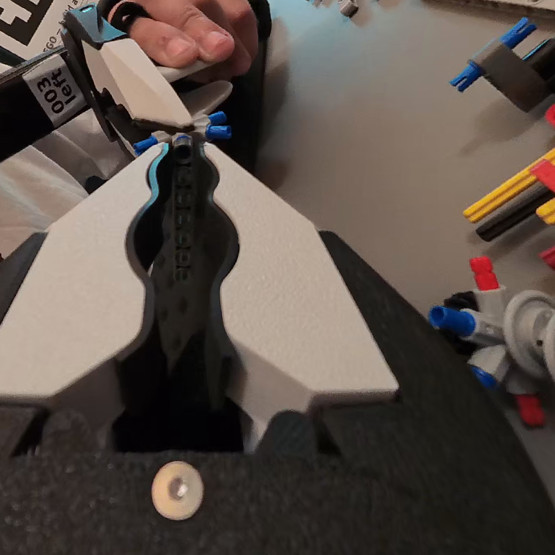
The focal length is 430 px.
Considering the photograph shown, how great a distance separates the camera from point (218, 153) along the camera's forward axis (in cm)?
11.9

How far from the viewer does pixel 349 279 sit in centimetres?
8.9

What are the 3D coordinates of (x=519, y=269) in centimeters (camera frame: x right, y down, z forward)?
(6.4, -0.5, 13.7)

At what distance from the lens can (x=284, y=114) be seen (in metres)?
0.27

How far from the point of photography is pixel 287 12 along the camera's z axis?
0.33m

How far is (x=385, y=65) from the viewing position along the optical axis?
20.8 centimetres

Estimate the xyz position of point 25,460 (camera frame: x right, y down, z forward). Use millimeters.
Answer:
(-31, 22, 52)

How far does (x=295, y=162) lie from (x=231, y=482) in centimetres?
20.7

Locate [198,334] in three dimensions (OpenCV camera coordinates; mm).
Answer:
(-41, 27, 223)

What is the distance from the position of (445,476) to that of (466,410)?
0.037ft

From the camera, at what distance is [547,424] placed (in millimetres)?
123

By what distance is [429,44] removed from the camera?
190 millimetres

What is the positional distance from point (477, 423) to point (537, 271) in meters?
0.08

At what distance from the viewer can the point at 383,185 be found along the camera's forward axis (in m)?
0.19

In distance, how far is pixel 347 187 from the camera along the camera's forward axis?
20.3 cm
